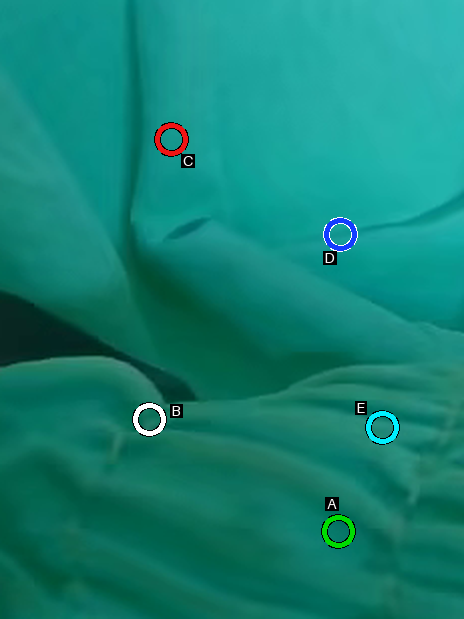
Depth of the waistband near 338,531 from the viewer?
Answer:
Approx. 55 mm
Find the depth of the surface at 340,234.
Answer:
Approx. 125 mm
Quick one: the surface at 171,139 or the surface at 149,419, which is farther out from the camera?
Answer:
The surface at 171,139
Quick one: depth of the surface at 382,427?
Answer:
Approx. 62 mm
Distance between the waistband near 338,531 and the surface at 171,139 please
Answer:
Approx. 74 mm
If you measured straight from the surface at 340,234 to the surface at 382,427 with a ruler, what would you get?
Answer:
Approx. 67 mm
